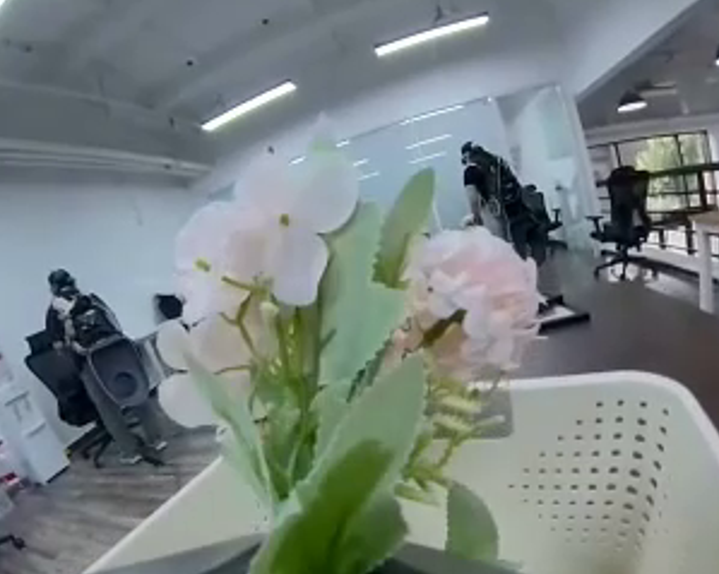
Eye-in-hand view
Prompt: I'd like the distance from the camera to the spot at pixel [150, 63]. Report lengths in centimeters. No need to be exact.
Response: 357 centimeters.

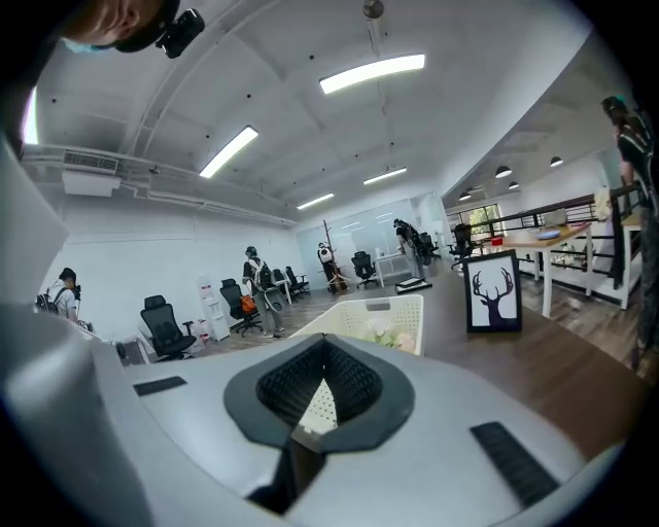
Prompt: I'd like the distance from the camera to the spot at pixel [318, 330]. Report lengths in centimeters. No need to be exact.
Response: 38 centimeters.

